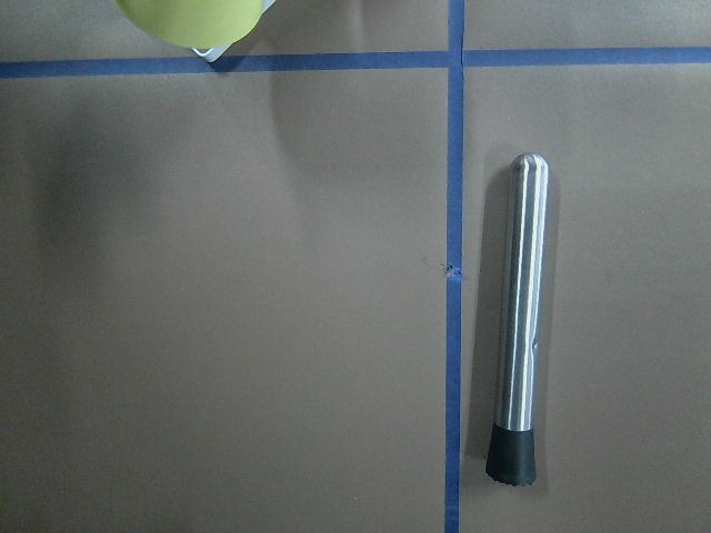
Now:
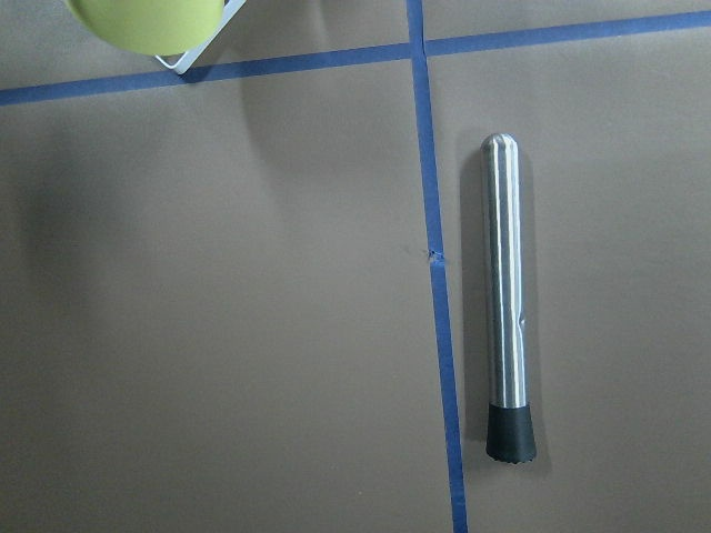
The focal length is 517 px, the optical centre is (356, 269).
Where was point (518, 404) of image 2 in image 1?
[522, 428]
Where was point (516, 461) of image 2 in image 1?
[515, 484]
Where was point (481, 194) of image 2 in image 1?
[506, 213]
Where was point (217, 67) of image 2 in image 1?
[248, 58]
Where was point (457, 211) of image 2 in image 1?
[479, 227]
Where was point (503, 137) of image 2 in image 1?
[535, 157]
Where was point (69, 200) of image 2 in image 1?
[86, 181]
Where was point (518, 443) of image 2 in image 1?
[519, 466]
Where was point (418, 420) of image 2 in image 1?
[419, 433]
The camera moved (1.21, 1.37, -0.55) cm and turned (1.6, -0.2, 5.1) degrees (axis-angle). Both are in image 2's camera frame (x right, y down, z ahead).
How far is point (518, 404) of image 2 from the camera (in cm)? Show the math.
Match in image 1: (522, 428)
Lens distortion: small
Without the rotation = (522, 428) rotated by (-1.6, 0.2, -5.1) degrees = (540, 428)
Disparity in y = 428 - 404 = 24 px
Pixels from centre = 428 - 269 = 159 px
Depth = (focal length × move down - pixels from centre × move ahead) / disparity = (517 × 1.37 - 159 × (-0.55)) / 24 = (708.29 - (-87.45)) / 24 = 795.74 / 24 = 33.2 cm
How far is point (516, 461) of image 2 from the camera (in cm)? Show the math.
Match in image 1: (515, 484)
Lens distortion: small
Without the rotation = (515, 484) rotated by (-1.6, 0.2, -5.1) degrees = (538, 486)
Disparity in y = 486 - 461 = 25 px
Pixels from centre = 486 - 269 = 217 px
Depth = (focal length × move down - pixels from centre × move ahead) / disparity = (517 × 1.37 - 217 × (-0.55)) / 25 = (708.29 - (-119.35)) / 25 = 827.64 / 25 = 33.1 cm
